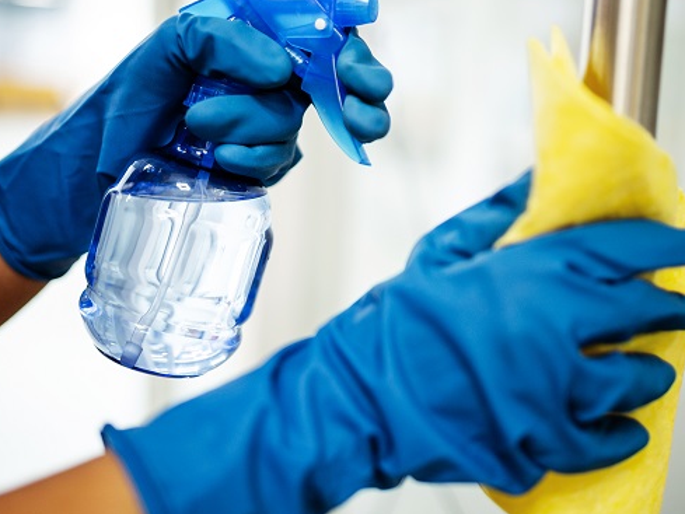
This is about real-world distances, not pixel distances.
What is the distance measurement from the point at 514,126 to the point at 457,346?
66cm

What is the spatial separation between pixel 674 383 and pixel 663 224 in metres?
0.11

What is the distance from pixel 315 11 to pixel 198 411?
35 centimetres

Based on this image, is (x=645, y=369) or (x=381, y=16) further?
(x=381, y=16)

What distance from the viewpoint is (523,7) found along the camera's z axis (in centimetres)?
95

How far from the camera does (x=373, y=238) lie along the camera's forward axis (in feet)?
4.05

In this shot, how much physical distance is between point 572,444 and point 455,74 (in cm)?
76

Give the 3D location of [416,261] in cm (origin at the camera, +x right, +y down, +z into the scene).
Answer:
(4, 0, 44)

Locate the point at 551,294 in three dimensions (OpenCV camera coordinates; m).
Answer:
(0.11, 0.02, 0.37)

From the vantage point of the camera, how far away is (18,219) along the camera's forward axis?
2.70 feet

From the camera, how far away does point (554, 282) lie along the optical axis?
1.23 feet

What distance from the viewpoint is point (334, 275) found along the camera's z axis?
129cm

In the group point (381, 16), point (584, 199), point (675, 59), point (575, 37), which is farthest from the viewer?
point (381, 16)

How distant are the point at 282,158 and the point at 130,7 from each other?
1.51 meters

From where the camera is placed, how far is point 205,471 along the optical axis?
15.4 inches

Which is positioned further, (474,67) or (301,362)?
(474,67)

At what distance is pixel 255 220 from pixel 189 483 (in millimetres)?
565

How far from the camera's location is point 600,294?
0.37m

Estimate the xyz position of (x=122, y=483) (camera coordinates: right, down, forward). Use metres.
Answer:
(-0.11, 0.12, 0.39)

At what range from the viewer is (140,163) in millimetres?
784

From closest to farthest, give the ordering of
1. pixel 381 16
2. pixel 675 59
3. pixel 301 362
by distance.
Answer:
pixel 301 362
pixel 675 59
pixel 381 16

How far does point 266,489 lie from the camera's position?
0.40 meters

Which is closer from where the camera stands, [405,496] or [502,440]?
[502,440]
